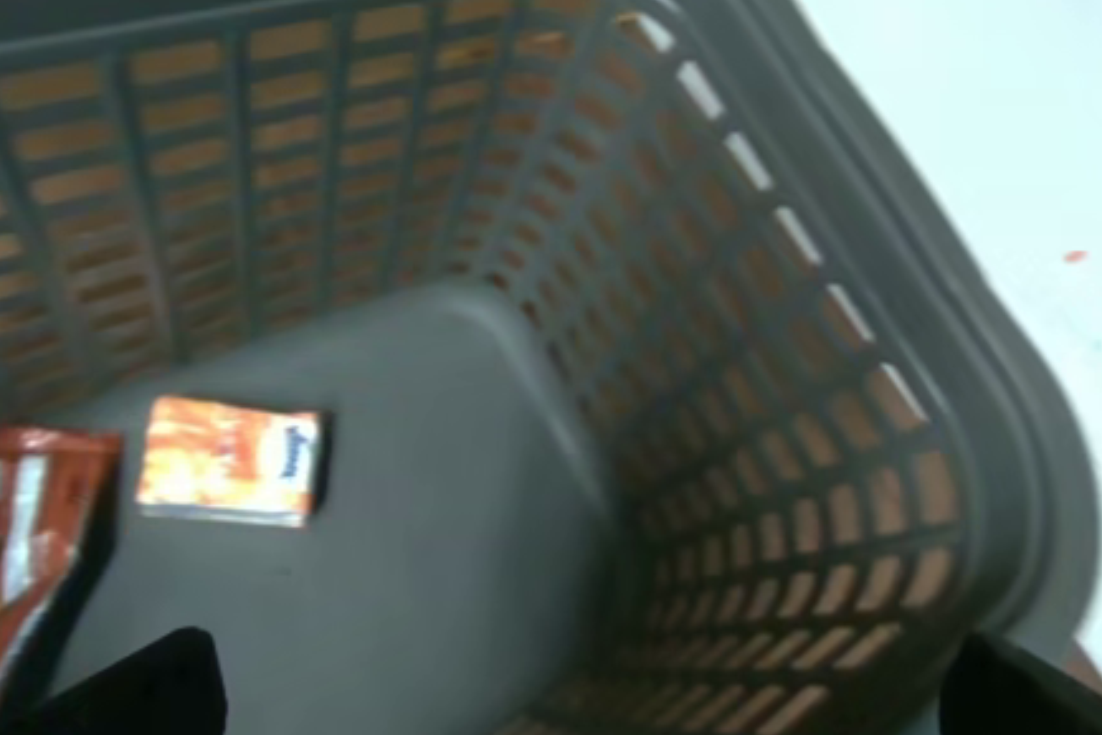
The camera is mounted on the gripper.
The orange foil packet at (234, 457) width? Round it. 3 inches
